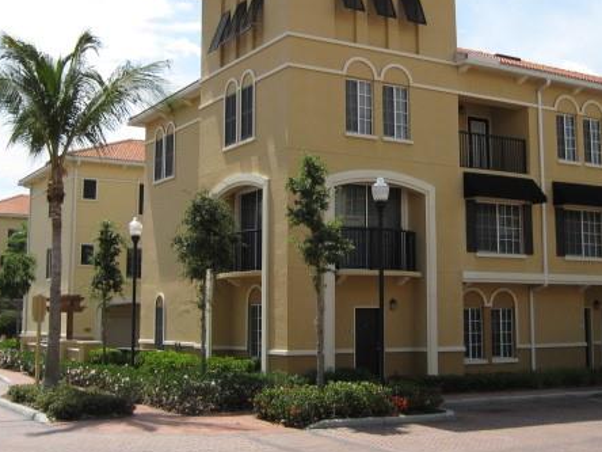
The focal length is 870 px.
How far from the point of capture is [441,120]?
24.5 meters

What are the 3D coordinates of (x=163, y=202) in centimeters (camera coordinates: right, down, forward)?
(-476, -80, 3022)

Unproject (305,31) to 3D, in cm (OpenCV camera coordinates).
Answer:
(12, -502, 2248)

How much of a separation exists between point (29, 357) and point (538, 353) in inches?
687

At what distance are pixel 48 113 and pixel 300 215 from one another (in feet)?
21.0

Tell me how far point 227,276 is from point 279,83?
544cm

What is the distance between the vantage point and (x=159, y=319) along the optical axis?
29663 millimetres

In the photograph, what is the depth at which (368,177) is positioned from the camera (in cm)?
2289

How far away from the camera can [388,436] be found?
52.5 feet

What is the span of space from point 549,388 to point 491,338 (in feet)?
7.49

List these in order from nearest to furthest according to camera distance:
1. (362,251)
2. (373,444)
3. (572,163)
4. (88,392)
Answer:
1. (373,444)
2. (88,392)
3. (362,251)
4. (572,163)

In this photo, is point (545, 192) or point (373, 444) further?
point (545, 192)

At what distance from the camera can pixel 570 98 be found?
2754 centimetres

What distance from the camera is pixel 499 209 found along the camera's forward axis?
85.2 ft

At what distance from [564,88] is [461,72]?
443 cm

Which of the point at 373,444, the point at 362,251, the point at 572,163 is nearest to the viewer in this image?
the point at 373,444

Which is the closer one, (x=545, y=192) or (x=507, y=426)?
(x=507, y=426)

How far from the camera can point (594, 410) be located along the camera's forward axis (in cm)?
2044

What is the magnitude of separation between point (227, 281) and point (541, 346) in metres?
9.73

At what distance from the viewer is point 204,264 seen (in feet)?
66.6

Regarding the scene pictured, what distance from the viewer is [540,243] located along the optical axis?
1037 inches

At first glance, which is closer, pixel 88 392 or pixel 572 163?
pixel 88 392

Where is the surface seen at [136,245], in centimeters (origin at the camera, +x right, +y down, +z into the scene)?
(-466, 53, 2475)
